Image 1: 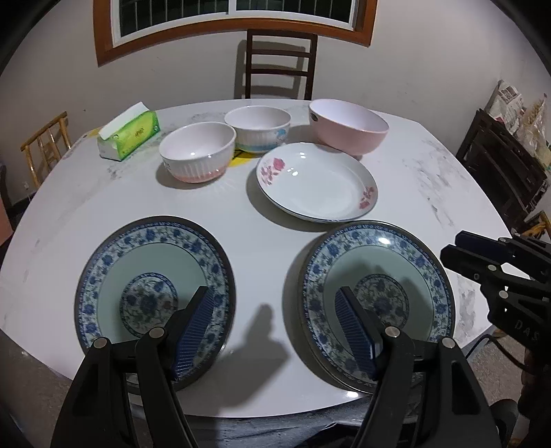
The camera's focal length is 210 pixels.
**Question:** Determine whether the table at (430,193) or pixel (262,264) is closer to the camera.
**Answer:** pixel (262,264)

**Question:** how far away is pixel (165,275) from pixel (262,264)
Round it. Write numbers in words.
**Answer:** eleven centimetres

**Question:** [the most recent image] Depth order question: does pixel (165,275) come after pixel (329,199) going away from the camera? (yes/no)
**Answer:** no

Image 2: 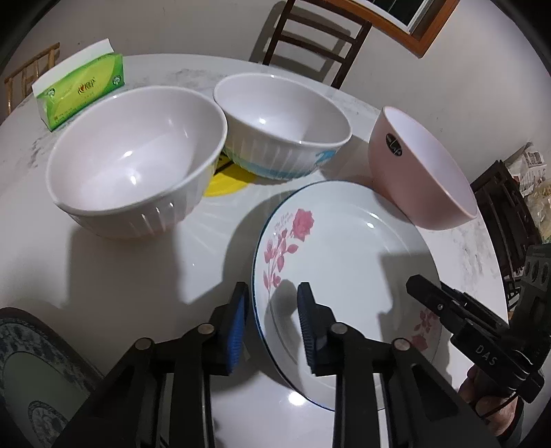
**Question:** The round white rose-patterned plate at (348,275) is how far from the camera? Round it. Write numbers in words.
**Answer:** fifteen centimetres

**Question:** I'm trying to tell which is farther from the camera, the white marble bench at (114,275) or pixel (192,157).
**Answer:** pixel (192,157)

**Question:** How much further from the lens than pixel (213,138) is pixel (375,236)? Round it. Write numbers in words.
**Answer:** six centimetres

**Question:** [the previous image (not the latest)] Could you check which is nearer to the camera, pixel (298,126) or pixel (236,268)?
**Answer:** pixel (236,268)

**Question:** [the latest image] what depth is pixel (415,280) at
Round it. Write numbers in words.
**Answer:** fourteen centimetres

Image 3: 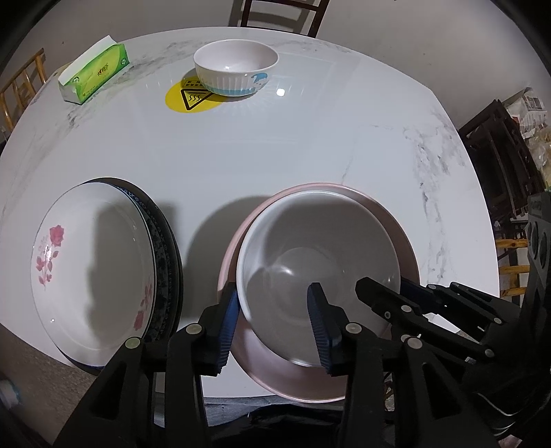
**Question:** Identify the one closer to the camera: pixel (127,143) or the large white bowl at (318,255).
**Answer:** the large white bowl at (318,255)

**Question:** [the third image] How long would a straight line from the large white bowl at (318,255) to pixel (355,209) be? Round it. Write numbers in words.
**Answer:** five centimetres

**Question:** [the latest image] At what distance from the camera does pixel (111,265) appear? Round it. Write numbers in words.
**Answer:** sixteen centimetres

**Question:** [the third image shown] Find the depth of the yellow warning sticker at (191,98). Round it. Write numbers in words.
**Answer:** twenty-four centimetres

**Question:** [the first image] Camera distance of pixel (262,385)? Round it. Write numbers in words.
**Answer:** fifteen centimetres

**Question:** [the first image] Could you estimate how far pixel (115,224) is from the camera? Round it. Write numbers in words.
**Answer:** twenty-four centimetres

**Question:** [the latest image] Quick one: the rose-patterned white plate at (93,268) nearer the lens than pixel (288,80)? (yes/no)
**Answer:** yes

